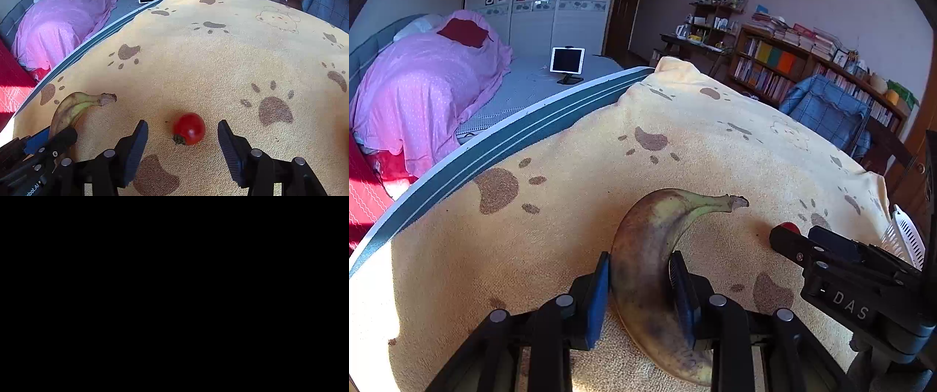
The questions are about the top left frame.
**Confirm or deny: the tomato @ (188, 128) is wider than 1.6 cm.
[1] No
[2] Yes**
[2] Yes

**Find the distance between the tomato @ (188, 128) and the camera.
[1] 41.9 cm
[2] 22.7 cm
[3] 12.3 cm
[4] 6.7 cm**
[3] 12.3 cm

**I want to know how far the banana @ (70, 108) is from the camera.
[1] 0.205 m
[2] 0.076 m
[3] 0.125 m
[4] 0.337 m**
[3] 0.125 m

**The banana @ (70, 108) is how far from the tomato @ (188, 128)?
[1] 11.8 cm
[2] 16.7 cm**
[1] 11.8 cm

